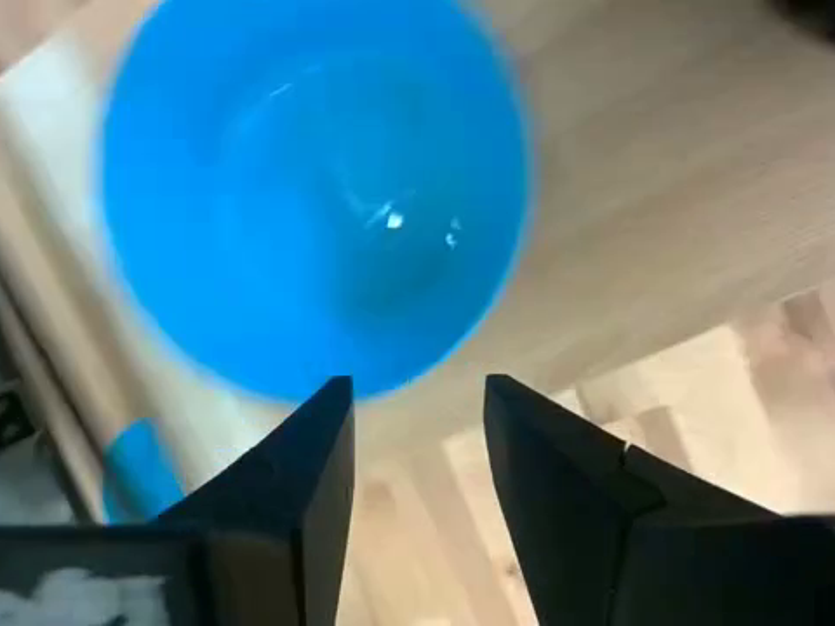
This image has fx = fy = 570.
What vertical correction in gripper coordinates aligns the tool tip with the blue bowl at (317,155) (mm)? Up: 39 mm.
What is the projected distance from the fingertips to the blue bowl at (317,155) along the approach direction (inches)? About 3.7 in.
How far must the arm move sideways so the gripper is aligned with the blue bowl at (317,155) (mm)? Left: 31 mm.
